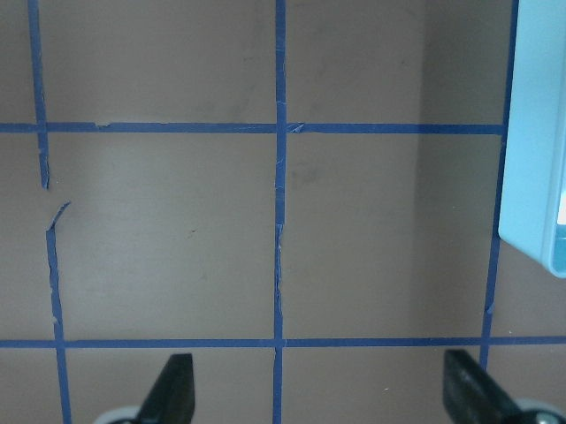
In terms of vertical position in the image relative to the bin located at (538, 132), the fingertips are further down.
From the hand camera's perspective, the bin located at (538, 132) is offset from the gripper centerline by 11 cm up.
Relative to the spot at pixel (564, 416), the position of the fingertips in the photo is higher.
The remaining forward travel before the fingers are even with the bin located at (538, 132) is 22 cm.
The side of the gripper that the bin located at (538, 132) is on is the right.
